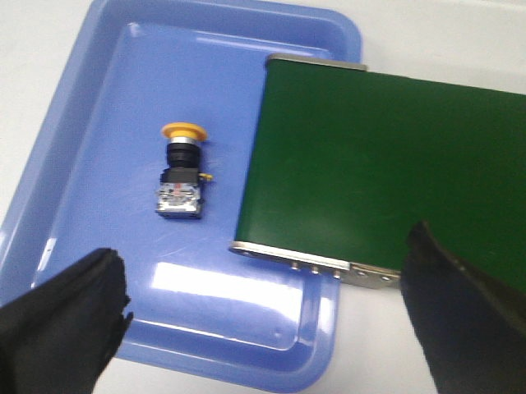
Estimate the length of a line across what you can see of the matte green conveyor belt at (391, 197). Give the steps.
True size ≈ 15.5 cm
Endpoints: (377, 279), (412, 79)
Size in the image = √((412 - 377)² + (279 - 79)²) = 203 px
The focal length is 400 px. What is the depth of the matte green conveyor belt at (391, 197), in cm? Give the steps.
Distance from the camera = focal length × true size / size in the image = 400 × 15.5 / 203 = 30.5 cm
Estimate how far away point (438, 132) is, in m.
0.298
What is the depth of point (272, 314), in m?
0.313
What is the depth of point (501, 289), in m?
0.075
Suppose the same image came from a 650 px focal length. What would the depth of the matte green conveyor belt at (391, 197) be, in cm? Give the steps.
Distance from the camera = focal length × true size / size in the image = 650 × 15.5 / 203 = 49.6 cm
